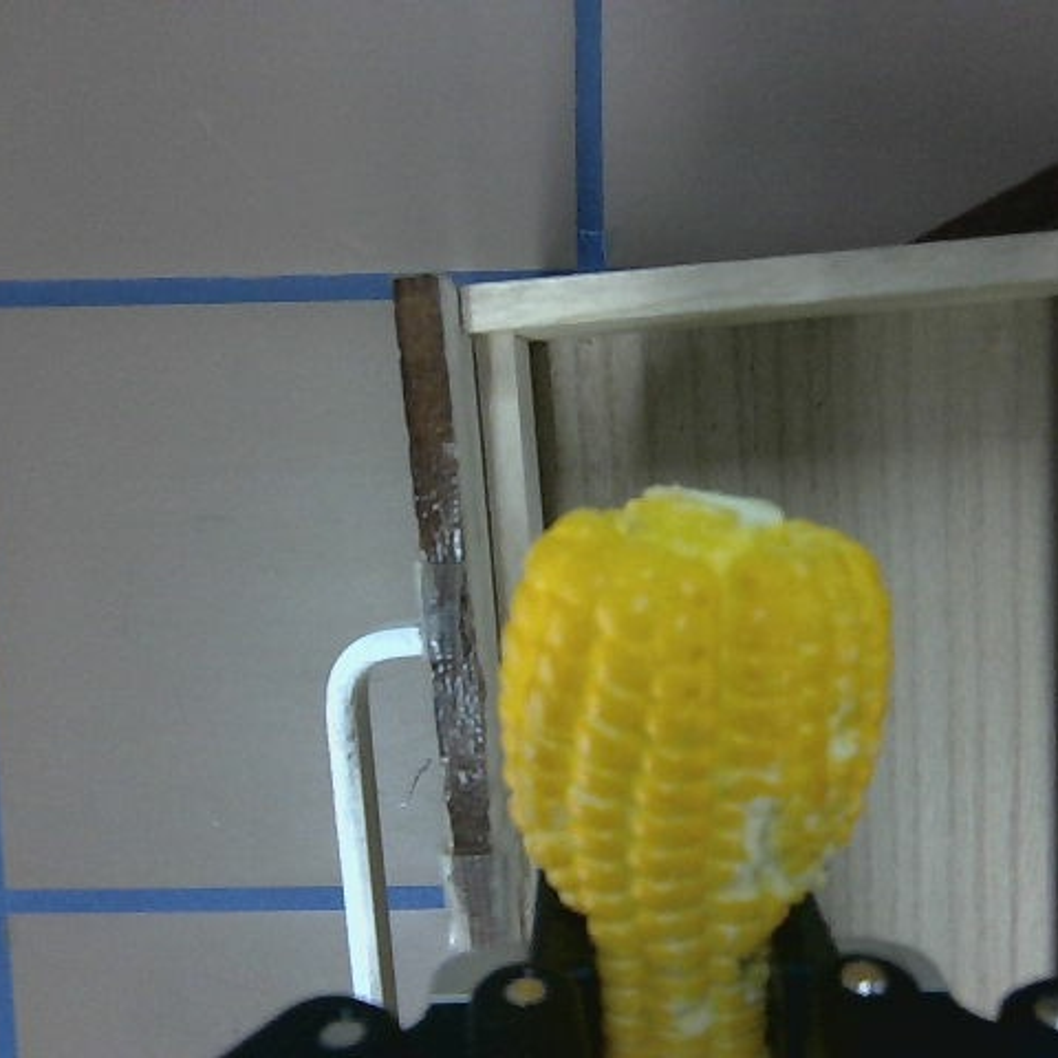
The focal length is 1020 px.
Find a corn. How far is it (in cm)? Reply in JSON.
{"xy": [697, 640], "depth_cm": 11.9}
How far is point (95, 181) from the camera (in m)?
0.385
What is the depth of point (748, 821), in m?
0.122
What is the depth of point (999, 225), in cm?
24.2
